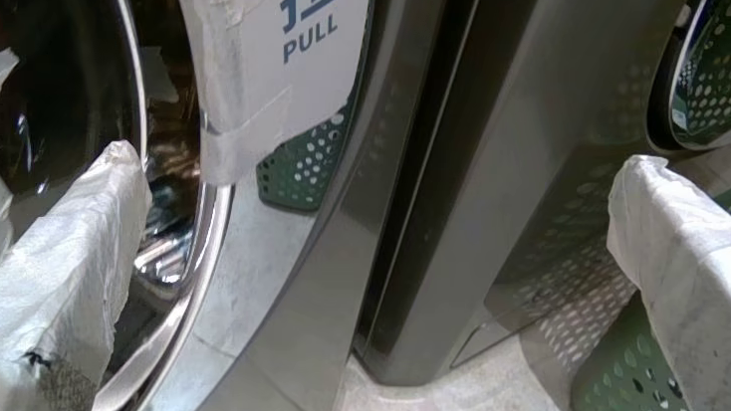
Query: Tell me the distance from the viewpoint to the spot at (462, 140).
Options: 349 millimetres | 184 millimetres
Result: 349 millimetres
Query: Am I right that the spot at (509, 234) is closer to the camera than the spot at (520, 6), or not?
Options: No | Yes
Result: No
Query: distance camera the spot at (502, 58)
Options: 304 millimetres | 144 millimetres | 643 millimetres
Result: 304 millimetres
Query: I'd like the distance from the camera to the spot at (559, 2).
Options: 156 millimetres | 85 millimetres | 46 millimetres | 287 millimetres
Result: 287 millimetres
Query: Depth of the spot at (594, 152) from the viewer?
Options: 3287 millimetres | 1686 millimetres | 443 millimetres | 864 millimetres
Result: 443 millimetres
Query: What's the depth of the spot at (472, 19) in this frame?
Options: 159 millimetres | 48 millimetres | 288 millimetres | 87 millimetres
Result: 288 millimetres
